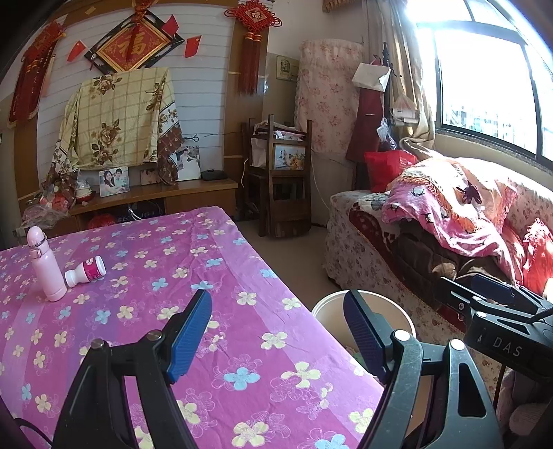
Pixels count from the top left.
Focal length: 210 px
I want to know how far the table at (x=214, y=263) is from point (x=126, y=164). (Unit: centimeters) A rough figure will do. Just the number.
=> 137
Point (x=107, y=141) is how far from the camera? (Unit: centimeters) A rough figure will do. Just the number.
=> 106
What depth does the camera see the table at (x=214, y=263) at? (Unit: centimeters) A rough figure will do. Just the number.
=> 48
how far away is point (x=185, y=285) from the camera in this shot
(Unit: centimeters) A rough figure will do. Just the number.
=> 39
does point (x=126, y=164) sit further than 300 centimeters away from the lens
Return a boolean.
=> false
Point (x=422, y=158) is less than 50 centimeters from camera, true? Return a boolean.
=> false
